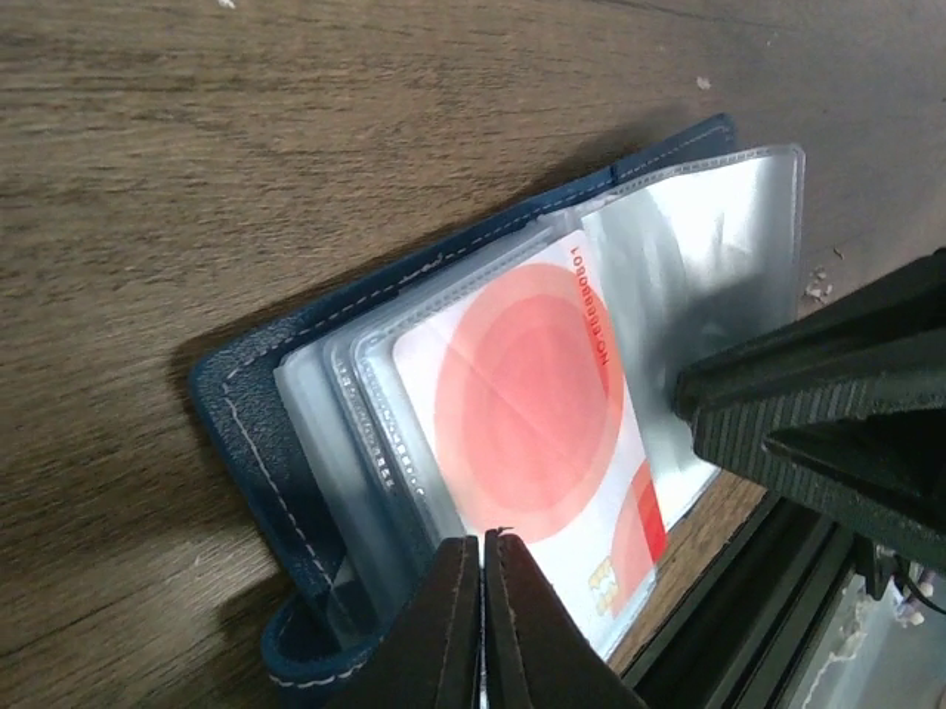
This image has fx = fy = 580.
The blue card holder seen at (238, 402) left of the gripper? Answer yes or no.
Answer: Yes.
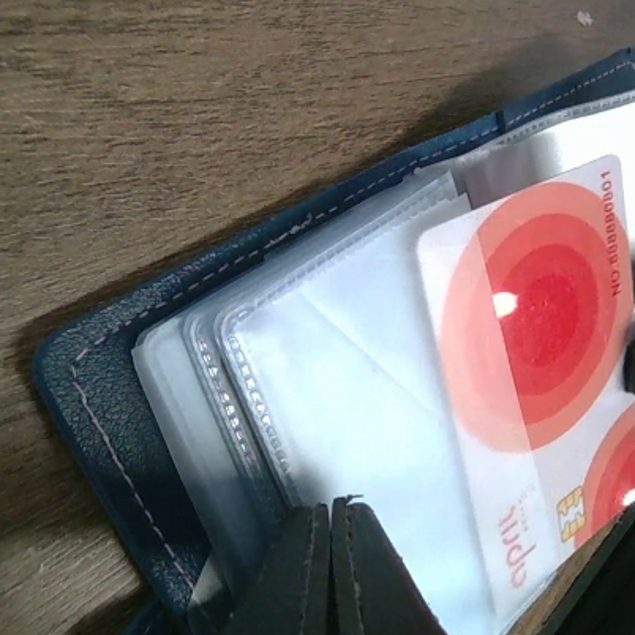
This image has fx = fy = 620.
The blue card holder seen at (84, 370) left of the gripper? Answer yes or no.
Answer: Yes.
